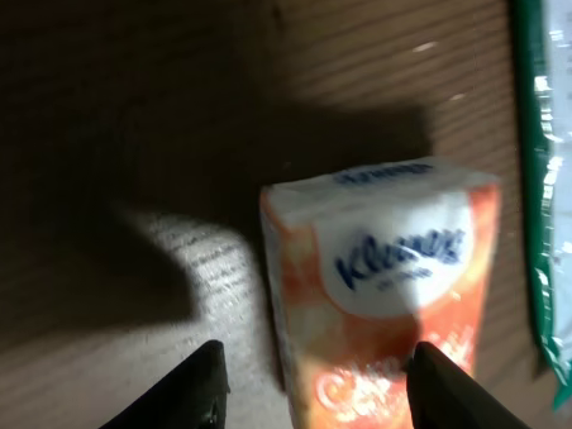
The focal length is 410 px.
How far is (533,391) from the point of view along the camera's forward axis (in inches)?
7.37

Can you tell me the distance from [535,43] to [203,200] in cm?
9.3

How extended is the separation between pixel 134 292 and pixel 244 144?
0.139ft

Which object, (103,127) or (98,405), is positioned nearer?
(103,127)

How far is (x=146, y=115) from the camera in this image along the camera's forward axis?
83mm

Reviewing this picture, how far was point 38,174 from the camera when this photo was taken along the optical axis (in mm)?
81

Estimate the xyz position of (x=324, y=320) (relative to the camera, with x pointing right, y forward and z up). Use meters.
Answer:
(0.008, 0.087, -0.023)

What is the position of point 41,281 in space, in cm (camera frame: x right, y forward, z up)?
(-5.1, 8.9, -1.4)

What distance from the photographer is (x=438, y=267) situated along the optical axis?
0.09m

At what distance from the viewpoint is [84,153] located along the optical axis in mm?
82

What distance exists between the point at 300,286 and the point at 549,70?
3.48 inches

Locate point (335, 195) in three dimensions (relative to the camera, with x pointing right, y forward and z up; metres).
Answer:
(0.011, 0.090, 0.004)

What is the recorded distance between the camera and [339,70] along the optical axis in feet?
0.31

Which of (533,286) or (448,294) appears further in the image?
(533,286)

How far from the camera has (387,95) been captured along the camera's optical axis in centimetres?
10.0

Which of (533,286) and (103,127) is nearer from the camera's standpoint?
(103,127)

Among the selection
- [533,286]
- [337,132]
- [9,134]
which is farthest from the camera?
[533,286]

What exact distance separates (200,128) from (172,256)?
3.0 centimetres

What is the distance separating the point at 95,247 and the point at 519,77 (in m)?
0.12

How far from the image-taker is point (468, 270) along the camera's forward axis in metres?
0.09

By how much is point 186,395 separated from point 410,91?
0.09 meters

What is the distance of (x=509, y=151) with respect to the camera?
12.2 cm

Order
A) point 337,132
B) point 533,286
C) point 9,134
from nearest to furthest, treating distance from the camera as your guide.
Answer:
point 9,134 → point 337,132 → point 533,286
